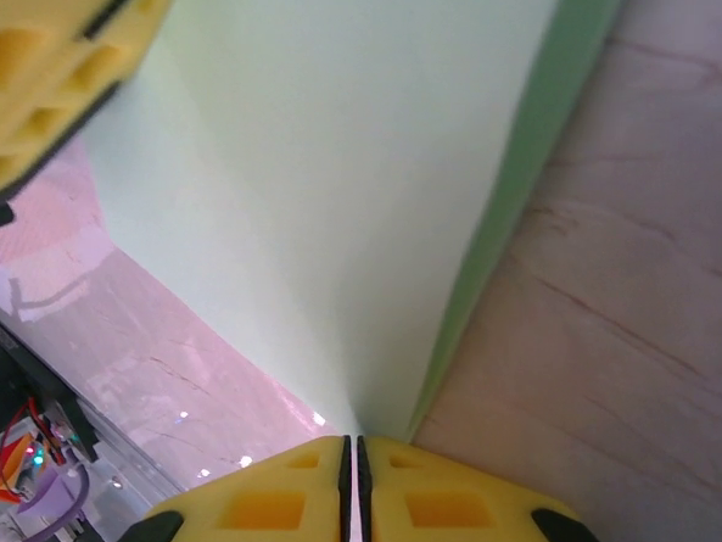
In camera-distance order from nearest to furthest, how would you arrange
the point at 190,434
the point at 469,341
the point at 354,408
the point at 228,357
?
the point at 469,341 < the point at 354,408 < the point at 228,357 < the point at 190,434

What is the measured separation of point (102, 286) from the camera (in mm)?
154

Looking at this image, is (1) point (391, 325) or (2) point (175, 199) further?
(2) point (175, 199)

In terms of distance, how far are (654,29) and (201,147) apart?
0.067 m

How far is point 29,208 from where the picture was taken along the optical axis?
0.165 meters

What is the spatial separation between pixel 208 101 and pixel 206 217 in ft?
0.080

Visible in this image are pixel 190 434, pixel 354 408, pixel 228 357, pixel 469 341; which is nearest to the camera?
pixel 469 341

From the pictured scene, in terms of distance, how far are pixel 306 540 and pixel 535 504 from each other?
3.1cm

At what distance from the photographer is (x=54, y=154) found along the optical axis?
0.281 feet

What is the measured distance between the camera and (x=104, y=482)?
0.392 m

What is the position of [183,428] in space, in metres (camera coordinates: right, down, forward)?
(-0.065, 0.058, 0.172)

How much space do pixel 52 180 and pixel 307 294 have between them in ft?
0.334

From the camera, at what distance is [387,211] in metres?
0.063

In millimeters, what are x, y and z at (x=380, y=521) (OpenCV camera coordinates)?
(2, 32, 60)

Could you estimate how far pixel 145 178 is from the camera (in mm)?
100

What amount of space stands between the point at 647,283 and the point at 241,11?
5.8 cm

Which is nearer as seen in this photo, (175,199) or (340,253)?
(340,253)

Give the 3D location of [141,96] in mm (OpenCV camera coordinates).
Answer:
(-40, -32, 86)

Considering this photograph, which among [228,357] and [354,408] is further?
[228,357]

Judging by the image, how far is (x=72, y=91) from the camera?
71 mm

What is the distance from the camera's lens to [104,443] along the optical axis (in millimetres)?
314

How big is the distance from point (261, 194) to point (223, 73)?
0.74 inches

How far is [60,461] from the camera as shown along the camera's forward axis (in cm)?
35.7
